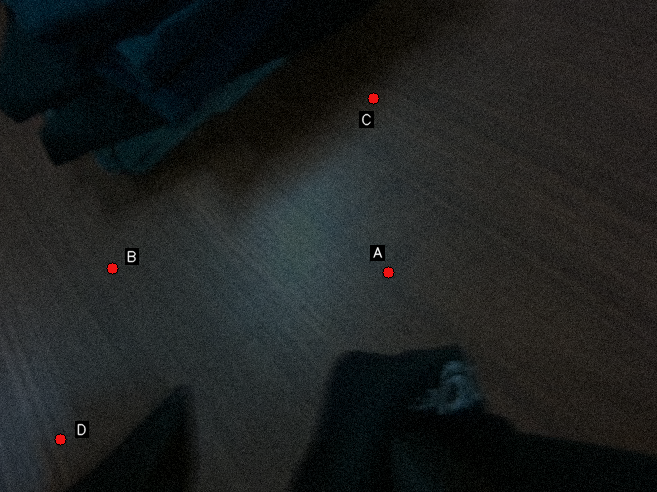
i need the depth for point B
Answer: 10.5 inches
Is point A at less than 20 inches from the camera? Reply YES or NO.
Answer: YES
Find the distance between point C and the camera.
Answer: 11.1 inches
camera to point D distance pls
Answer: 8.9 inches
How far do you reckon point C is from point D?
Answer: 10.6 inches
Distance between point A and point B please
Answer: 6.7 inches
